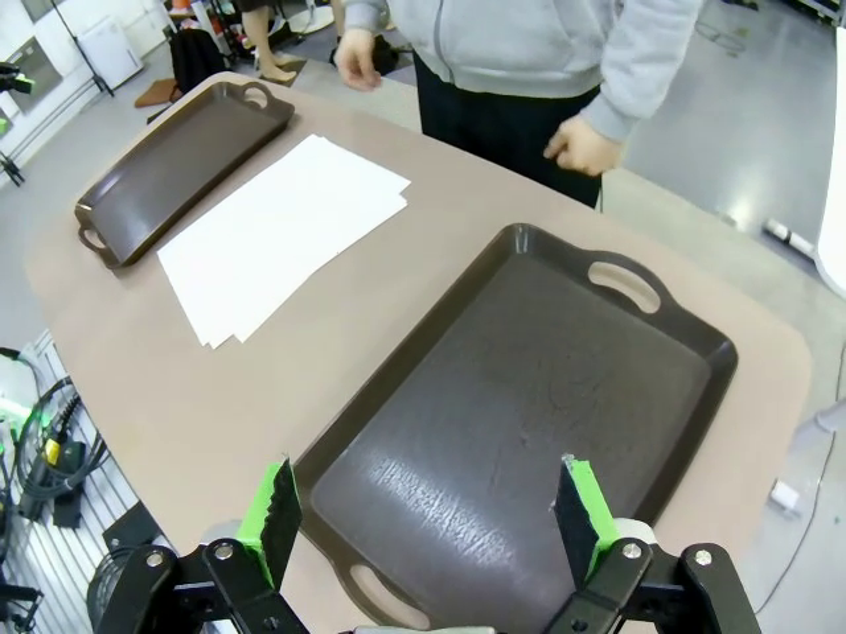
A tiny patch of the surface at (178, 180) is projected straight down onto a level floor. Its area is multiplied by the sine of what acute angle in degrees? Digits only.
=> 89
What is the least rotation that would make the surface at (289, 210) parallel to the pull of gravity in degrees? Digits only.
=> 90
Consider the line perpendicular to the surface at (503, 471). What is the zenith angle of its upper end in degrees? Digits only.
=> 1
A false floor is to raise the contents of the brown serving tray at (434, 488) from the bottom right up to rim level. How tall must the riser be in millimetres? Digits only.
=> 21
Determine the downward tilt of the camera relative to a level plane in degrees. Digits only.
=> 59
